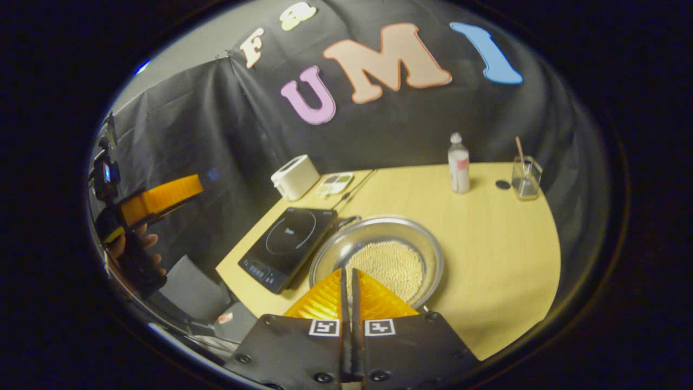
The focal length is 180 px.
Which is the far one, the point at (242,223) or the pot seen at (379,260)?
point at (242,223)
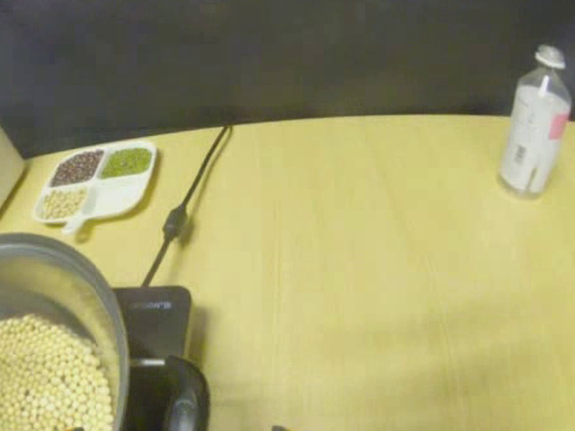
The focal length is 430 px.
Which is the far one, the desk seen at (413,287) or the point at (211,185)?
point at (211,185)
